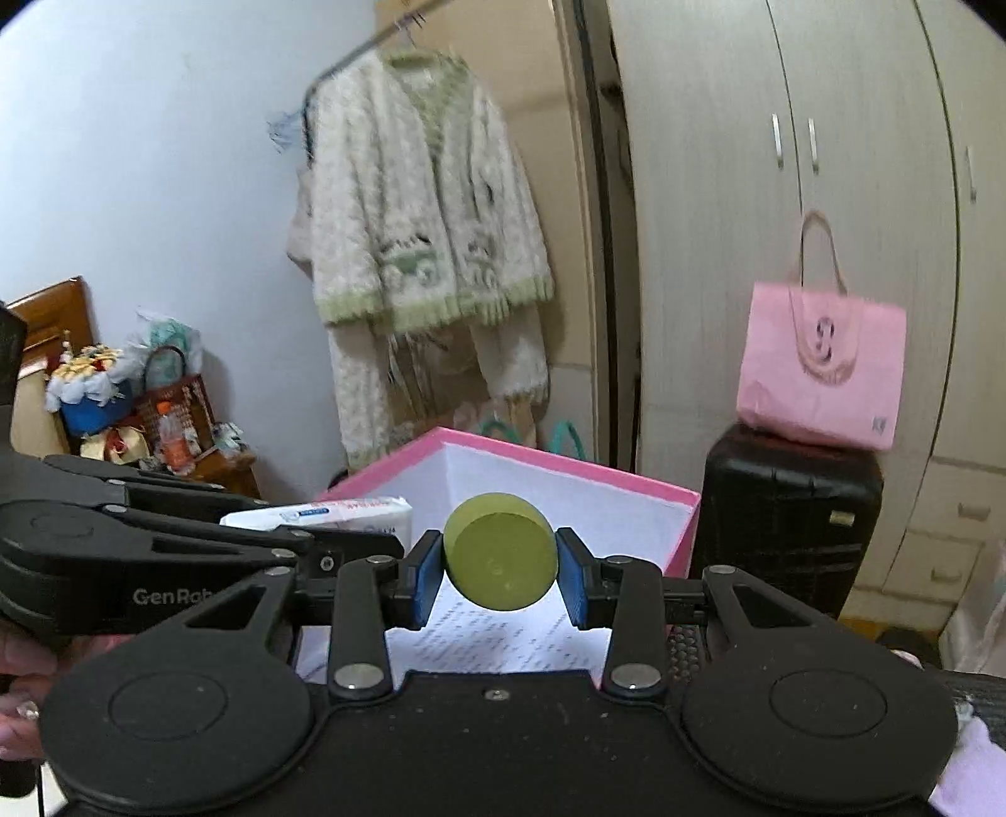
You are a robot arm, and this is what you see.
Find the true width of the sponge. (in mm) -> 32 mm
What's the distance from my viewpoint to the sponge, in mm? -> 131 mm
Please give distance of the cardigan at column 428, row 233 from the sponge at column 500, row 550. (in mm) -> 884 mm
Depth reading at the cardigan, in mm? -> 883 mm
